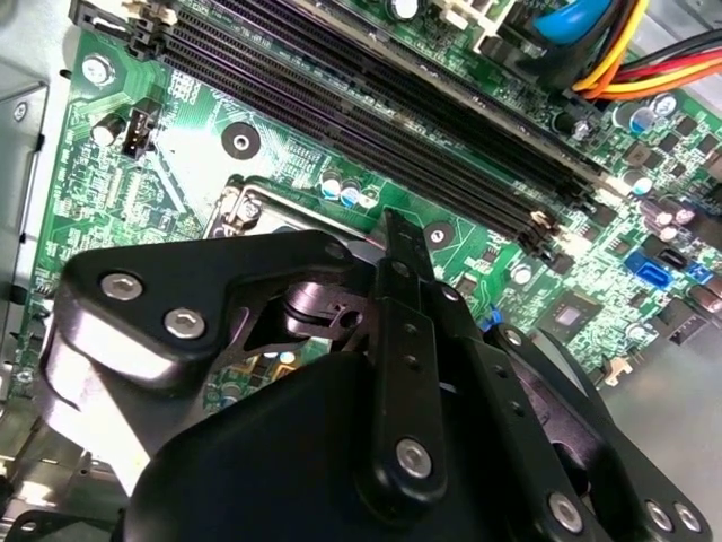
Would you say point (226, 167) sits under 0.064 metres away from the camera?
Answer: Nope
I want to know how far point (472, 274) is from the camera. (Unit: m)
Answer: 0.17
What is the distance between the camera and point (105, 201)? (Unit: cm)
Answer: 15
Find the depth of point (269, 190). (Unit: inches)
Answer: 6
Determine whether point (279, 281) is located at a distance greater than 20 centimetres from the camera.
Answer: Nope
